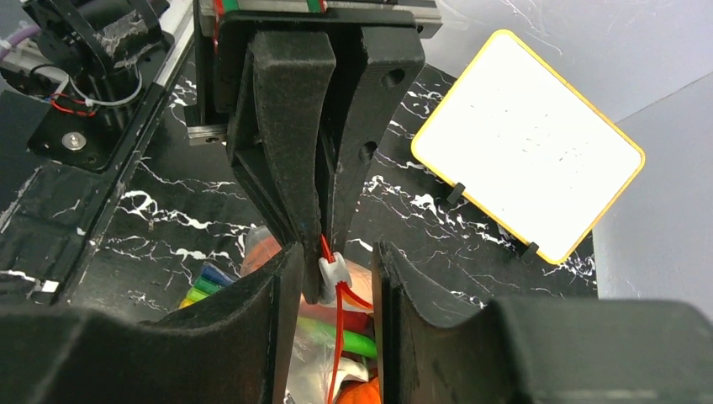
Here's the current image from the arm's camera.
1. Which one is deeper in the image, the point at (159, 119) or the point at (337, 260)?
The point at (159, 119)
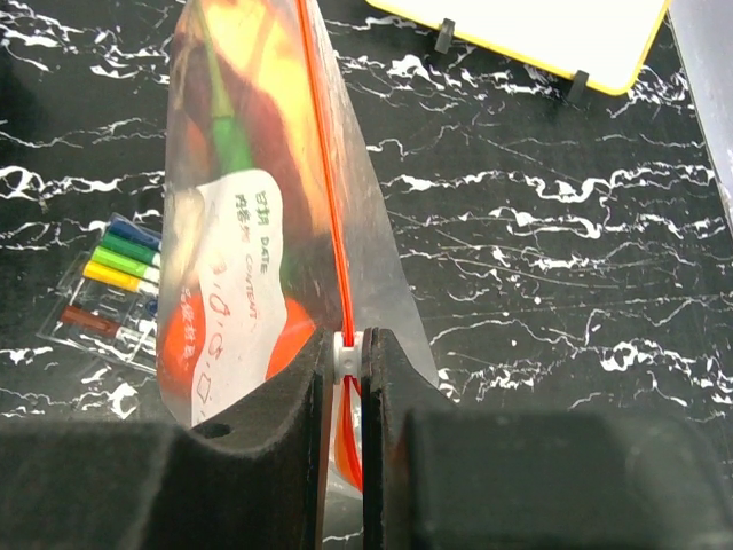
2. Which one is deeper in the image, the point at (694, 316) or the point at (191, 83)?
The point at (694, 316)
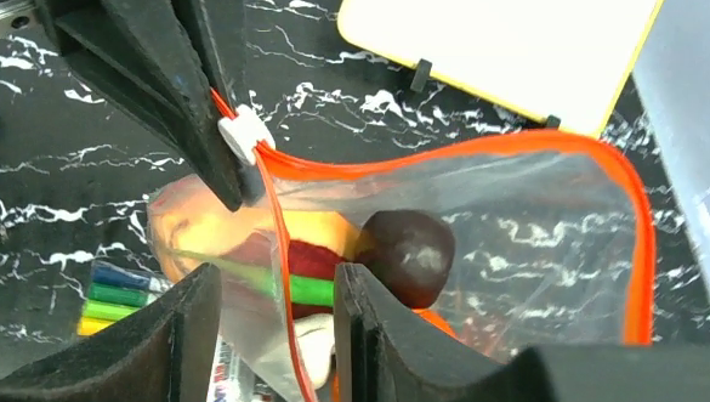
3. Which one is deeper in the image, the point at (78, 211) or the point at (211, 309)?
The point at (78, 211)
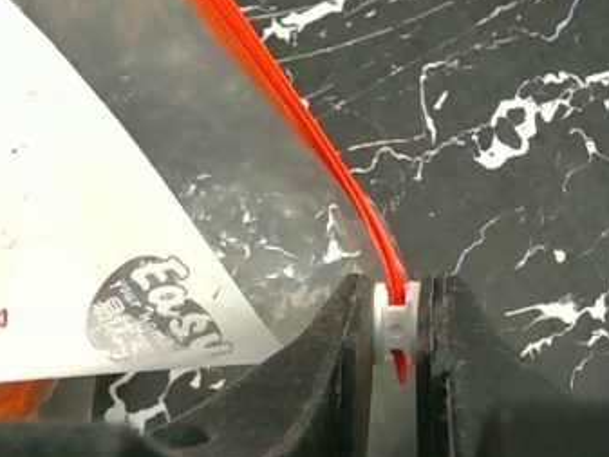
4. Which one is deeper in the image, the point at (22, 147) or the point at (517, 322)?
The point at (517, 322)
